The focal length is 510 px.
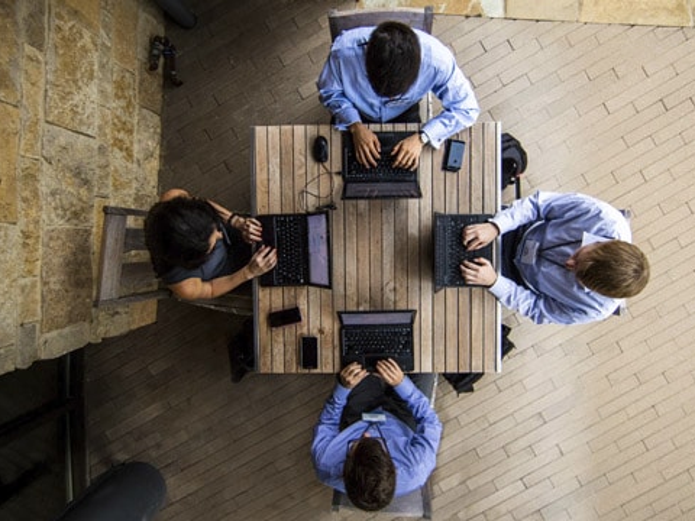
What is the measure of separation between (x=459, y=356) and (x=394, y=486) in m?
0.69

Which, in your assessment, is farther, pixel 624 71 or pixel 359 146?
pixel 624 71

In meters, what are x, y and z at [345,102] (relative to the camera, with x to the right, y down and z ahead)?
(-0.01, -0.83, 2.64)

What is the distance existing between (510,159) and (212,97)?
2.06m

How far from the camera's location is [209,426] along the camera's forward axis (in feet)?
11.8

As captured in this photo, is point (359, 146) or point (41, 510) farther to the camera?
point (41, 510)

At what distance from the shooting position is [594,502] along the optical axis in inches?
135

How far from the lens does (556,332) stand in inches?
134

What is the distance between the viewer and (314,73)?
11.4ft

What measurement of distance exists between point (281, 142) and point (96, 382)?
232cm

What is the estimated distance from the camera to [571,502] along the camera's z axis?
11.3ft

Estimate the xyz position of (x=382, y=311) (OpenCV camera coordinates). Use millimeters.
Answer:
(178, 254, 2489)

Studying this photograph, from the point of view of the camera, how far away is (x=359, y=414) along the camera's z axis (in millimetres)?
2829

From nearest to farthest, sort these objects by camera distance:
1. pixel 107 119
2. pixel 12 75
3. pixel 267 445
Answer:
pixel 12 75 < pixel 107 119 < pixel 267 445

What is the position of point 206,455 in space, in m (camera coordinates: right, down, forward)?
(-0.99, 1.37, 3.59)

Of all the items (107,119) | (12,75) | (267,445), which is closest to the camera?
(12,75)

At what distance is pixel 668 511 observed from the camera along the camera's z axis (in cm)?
339

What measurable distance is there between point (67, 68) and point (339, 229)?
1616mm

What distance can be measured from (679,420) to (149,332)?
371cm

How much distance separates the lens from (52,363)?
3385mm

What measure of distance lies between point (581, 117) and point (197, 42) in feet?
8.75

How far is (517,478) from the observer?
11.3ft
